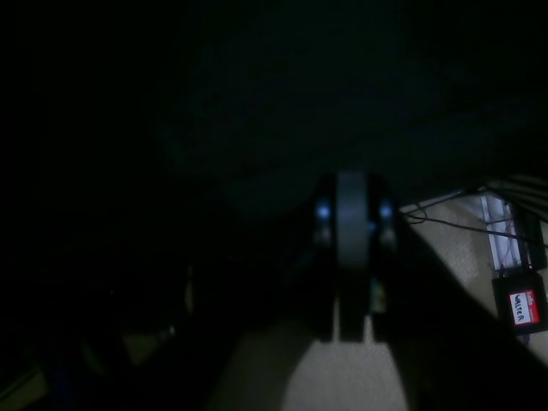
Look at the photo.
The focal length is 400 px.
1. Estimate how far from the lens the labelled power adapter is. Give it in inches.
31.1 in
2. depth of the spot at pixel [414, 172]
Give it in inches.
6.4 in
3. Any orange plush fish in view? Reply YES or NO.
NO
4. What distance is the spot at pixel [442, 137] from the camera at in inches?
6.2 in
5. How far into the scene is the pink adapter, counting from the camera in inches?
No pink adapter visible
